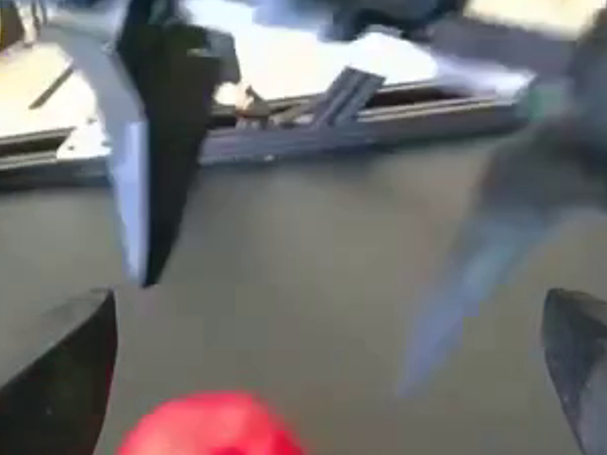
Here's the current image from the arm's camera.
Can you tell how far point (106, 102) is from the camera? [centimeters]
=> Approx. 17.1 cm.
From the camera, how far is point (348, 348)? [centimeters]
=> Approx. 32.8 cm.
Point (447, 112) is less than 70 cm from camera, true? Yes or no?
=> Yes.
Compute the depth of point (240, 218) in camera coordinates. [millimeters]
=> Approx. 447 mm.
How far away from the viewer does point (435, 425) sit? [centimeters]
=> Approx. 28.4 cm.
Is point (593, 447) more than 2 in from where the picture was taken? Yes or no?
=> Yes.
